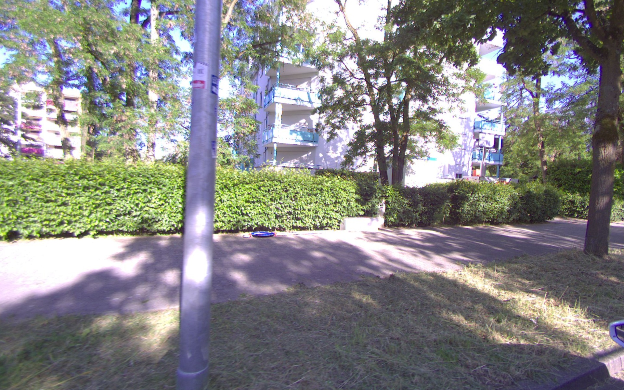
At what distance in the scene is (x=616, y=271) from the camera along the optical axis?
523cm

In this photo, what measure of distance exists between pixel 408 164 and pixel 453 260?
48.5 ft

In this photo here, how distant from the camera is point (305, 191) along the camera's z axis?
8302 millimetres

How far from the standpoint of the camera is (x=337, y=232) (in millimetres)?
8201

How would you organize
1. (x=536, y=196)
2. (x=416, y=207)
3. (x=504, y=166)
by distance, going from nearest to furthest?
(x=416, y=207)
(x=536, y=196)
(x=504, y=166)

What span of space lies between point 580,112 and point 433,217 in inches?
724

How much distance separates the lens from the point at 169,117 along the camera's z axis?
11212 millimetres

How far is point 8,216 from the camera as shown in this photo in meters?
5.71

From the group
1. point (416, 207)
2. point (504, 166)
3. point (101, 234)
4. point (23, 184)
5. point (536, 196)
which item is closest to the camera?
point (23, 184)

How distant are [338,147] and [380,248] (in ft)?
63.3

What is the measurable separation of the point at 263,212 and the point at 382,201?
389 centimetres

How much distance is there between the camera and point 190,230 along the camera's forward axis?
24.4ft

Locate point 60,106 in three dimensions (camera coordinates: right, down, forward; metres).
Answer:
(-10.44, -3.59, 13.16)

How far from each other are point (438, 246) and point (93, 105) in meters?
12.8

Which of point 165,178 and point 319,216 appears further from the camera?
point 319,216

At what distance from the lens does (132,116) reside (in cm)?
1094

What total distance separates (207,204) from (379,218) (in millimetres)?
8394

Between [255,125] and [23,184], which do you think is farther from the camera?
[255,125]

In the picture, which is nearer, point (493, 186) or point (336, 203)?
point (336, 203)

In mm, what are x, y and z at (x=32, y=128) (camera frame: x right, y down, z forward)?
(-65996, -15465, 74837)

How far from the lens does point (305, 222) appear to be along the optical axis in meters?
8.47

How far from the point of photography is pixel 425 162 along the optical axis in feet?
67.6

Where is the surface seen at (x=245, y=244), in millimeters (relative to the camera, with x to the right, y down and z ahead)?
(-1376, 893, 6353)
